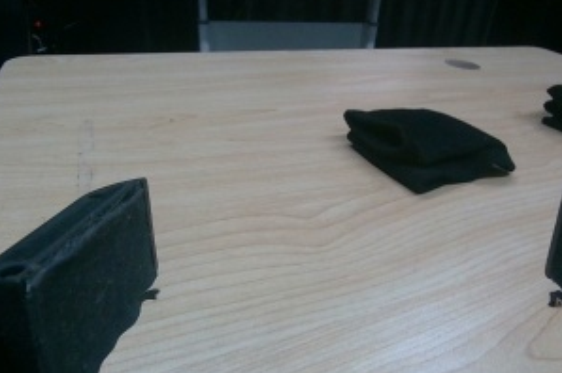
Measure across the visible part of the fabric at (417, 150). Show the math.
Real size ≈ 10.7 cm
Endpoints: (360, 152), (505, 147)
Size in the image = √((505 − 360)² + (152 − 147)²) = 145 px
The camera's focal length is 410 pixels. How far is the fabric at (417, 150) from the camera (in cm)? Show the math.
Depth = focal length × real size / size in the image = 410 × 10.7 / 145 = 30.3 cm
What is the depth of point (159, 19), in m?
1.504
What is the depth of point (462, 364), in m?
0.166
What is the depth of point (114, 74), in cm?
41.9
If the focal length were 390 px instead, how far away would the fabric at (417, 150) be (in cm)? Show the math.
Depth = focal length × real size / size in the image = 390 × 10.7 / 145 = 28.8 cm
